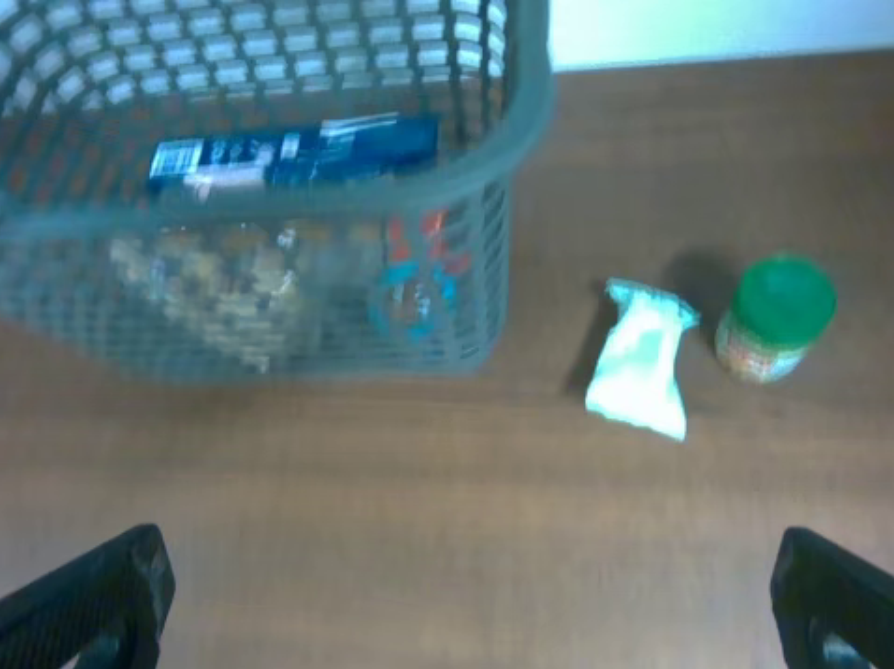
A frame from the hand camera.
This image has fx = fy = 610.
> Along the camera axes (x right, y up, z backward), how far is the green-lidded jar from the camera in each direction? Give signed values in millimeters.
(210, 10, -421)
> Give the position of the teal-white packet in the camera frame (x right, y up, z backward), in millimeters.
(122, -48, -457)
